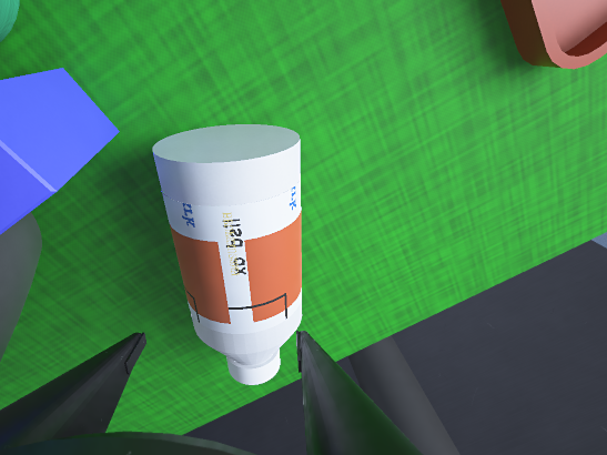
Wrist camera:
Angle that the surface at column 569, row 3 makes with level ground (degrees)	0
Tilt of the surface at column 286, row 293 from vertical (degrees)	50
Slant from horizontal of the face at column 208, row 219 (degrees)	21
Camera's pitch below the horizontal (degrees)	60
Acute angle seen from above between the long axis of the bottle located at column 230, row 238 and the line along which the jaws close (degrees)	88
